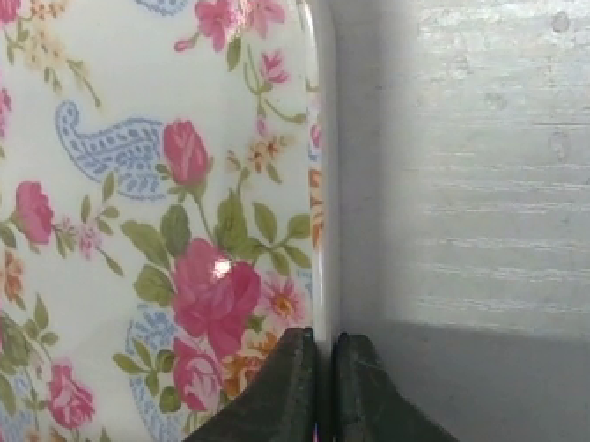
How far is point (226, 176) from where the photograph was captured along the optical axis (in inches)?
6.04

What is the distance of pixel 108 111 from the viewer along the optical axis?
16.6cm

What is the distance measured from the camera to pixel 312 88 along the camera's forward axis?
13.3 centimetres

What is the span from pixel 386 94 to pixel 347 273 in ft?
0.12

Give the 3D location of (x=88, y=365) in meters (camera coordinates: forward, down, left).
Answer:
(0.192, 0.036, 0.051)

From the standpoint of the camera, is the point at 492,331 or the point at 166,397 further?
the point at 166,397

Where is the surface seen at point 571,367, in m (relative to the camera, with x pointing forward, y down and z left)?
(0.124, 0.024, -0.046)

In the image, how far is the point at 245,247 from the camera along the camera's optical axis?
0.15m

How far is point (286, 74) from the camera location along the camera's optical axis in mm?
141

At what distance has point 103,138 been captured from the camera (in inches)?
6.67

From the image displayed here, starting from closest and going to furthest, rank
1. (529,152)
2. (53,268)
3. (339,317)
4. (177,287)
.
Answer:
1. (529,152)
2. (339,317)
3. (177,287)
4. (53,268)

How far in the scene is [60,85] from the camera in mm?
172

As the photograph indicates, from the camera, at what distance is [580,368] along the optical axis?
12.3 cm

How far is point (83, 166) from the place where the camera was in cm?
17.5

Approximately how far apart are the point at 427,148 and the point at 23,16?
0.322 ft

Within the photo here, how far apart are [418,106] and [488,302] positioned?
0.04 meters

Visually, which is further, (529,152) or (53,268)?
(53,268)

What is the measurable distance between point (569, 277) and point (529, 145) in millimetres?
22

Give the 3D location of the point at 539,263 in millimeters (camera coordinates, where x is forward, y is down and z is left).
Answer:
(123, 7, -40)

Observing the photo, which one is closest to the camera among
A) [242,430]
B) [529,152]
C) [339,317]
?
[242,430]

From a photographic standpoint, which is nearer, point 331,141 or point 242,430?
point 242,430

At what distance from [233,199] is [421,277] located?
0.04 meters
